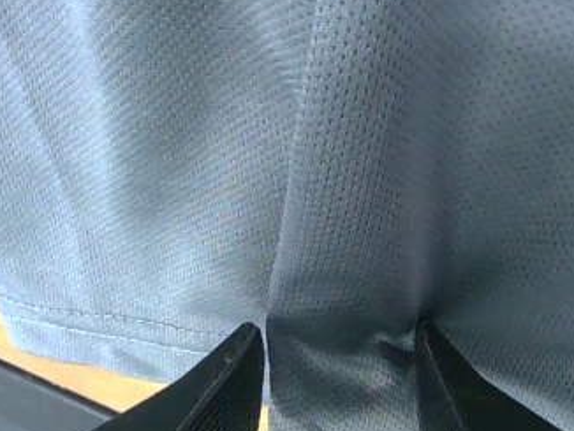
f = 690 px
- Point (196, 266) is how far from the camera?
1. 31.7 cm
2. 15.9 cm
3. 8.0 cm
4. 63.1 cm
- 2
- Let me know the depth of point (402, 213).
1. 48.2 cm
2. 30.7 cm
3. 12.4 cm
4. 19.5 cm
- 3
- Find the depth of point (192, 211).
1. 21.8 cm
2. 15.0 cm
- 2
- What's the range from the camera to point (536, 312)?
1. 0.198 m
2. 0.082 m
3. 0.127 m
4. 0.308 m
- 3
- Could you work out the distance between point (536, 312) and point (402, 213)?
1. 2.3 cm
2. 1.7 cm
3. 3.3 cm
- 3
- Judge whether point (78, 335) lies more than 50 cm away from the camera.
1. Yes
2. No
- 2
